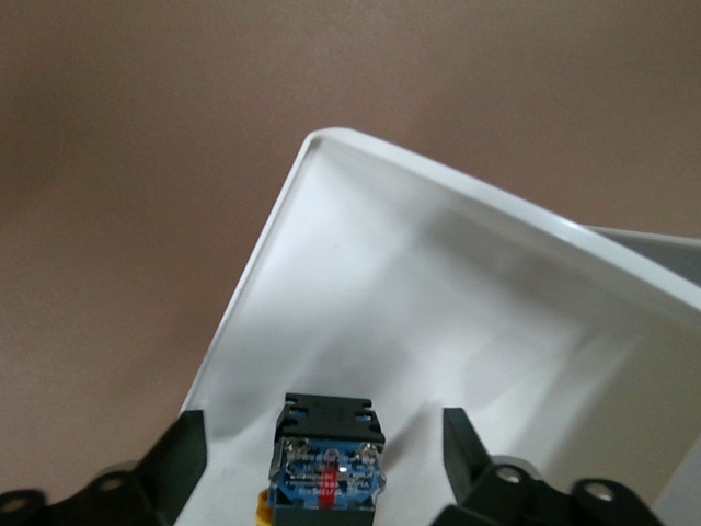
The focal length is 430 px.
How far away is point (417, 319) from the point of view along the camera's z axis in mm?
163

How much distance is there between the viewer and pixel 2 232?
269 mm

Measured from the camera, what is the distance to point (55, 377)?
0.291 m

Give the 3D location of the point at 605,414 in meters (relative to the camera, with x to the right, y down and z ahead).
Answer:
(0.089, 0.053, 0.148)

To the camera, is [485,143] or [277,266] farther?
[485,143]

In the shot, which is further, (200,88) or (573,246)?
(200,88)

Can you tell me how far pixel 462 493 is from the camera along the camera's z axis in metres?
0.124

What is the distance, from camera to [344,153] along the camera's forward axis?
131 millimetres

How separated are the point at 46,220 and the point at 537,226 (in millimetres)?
296

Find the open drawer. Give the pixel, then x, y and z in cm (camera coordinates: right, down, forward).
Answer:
(438, 318), at (3.3, 2.1, 16.4)

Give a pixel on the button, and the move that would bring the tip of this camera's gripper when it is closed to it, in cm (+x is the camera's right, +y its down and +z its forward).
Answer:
(328, 456), offset (0.2, 0.4, -2.3)

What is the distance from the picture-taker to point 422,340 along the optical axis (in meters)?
0.166

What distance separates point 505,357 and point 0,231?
30.9 centimetres

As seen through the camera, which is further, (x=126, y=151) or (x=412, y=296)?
(x=126, y=151)

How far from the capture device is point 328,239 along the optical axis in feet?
0.477

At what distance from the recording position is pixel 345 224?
5.66 inches

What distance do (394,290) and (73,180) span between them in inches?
9.12

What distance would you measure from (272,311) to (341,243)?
0.114 ft

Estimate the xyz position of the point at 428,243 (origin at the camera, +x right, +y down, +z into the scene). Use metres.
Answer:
(0.027, -0.007, 0.150)
